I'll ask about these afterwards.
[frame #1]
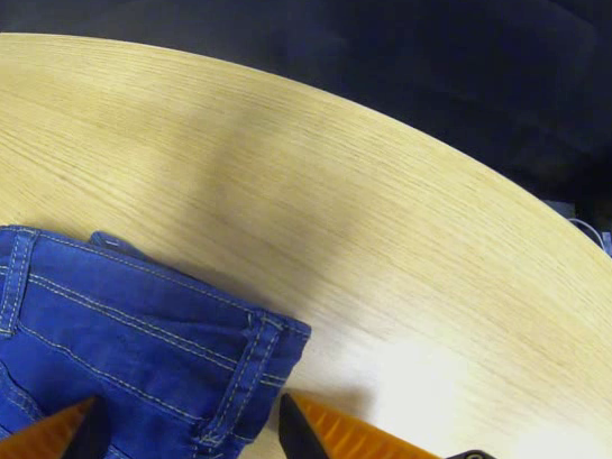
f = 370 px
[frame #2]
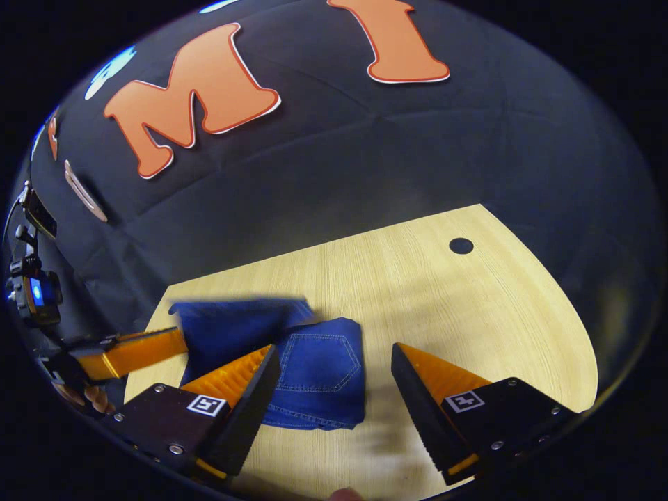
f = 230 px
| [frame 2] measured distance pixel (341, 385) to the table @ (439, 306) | 201 mm |
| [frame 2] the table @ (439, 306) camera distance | 316 mm |
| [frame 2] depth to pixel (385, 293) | 382 mm |
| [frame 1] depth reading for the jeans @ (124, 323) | 130 mm |
